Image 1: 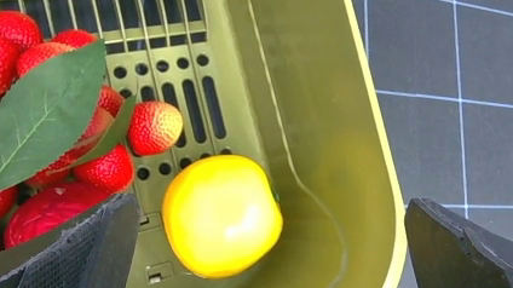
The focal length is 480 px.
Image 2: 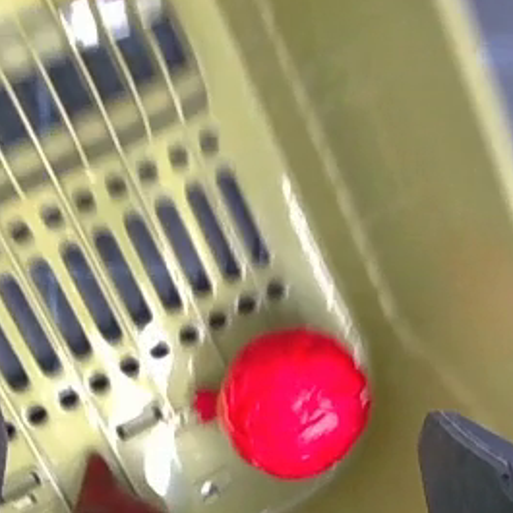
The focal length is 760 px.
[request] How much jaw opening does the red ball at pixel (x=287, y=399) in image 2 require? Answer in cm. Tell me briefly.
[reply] 6.5 cm
